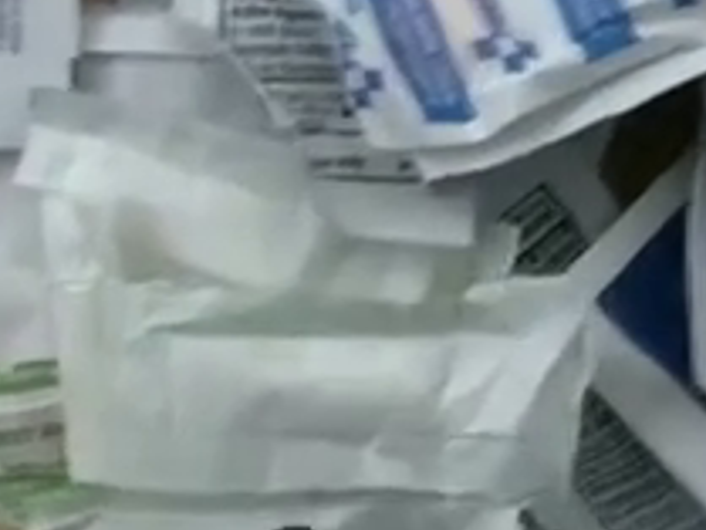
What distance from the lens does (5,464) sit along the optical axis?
12.3 cm

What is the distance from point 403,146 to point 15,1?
0.048m

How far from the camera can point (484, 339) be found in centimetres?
11.3

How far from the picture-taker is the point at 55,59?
123 mm

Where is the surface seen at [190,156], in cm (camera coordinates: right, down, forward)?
(-1.7, -1.1, 11.9)

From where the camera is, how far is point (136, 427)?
0.117m

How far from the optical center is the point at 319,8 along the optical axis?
11.3 centimetres

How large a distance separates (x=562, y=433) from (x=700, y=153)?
3.2 centimetres

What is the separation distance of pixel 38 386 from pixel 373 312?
39 millimetres

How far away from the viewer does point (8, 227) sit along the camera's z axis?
0.412 feet

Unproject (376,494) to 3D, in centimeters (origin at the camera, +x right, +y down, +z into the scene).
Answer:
(0.3, 2.5, 11.9)

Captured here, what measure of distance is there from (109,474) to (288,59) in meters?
0.049

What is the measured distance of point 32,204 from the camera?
4.90 inches

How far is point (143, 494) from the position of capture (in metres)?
0.121

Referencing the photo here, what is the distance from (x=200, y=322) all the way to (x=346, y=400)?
17 millimetres

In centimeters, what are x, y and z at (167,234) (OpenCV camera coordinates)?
(-2.0, -0.3, 11.8)

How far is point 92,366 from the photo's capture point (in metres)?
0.117
